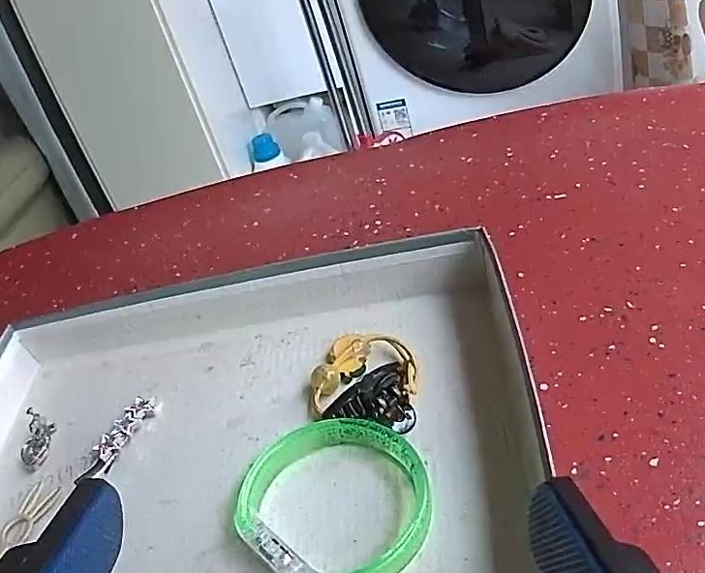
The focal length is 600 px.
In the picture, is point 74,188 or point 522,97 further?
point 522,97

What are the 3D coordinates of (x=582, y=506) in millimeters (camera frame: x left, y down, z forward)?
(-42, 39, 96)

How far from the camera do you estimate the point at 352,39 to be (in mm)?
1185

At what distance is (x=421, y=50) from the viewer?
1197mm

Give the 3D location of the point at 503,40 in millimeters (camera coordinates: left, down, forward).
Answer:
(-323, -527, 1169)

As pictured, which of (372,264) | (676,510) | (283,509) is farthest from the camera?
(372,264)

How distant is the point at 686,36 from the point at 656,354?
1269 mm

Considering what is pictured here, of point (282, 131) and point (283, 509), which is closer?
point (283, 509)

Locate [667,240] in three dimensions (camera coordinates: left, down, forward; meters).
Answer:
(-0.174, -0.028, 0.296)

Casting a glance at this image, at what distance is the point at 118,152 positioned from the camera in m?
1.067

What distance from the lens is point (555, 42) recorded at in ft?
3.803

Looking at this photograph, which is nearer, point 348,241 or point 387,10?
point 348,241

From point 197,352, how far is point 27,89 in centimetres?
94.9

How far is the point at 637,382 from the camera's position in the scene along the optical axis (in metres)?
0.234

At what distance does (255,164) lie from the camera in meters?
1.273

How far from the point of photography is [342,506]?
8.76 inches

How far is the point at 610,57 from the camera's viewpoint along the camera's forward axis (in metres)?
1.174

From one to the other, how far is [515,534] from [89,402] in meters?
0.234

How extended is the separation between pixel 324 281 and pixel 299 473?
0.103 meters

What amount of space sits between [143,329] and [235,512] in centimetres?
13.8

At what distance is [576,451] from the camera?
0.716 ft

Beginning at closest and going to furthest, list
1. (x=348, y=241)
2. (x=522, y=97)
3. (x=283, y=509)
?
1. (x=283, y=509)
2. (x=348, y=241)
3. (x=522, y=97)

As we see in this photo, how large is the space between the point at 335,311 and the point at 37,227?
96.4 centimetres
